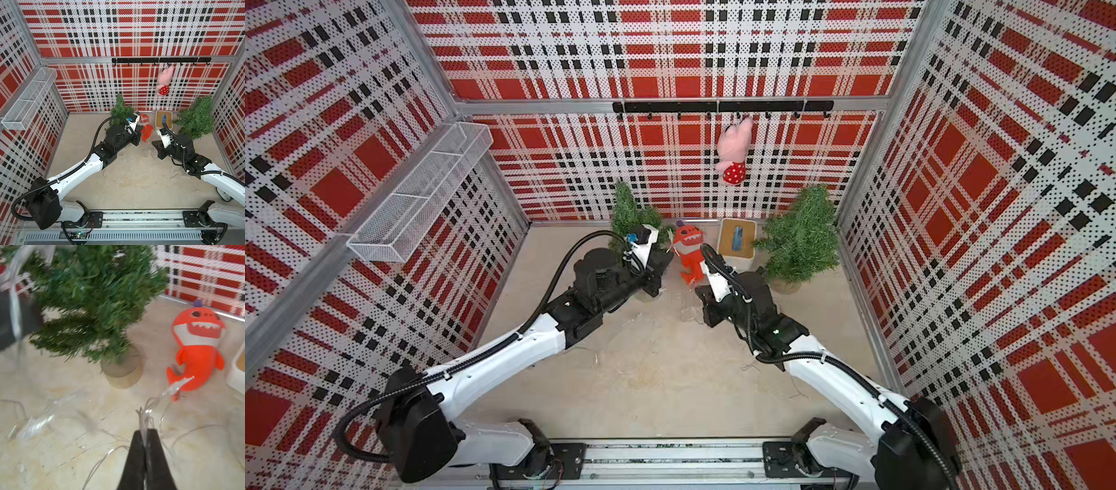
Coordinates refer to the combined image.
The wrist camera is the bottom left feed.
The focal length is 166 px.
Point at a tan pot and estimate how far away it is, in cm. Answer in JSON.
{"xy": [123, 371], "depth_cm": 37.0}
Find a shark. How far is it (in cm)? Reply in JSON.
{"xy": [198, 356], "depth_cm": 36.0}
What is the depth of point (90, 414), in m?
0.370
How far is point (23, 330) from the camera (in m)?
0.103
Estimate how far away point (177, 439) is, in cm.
32.4
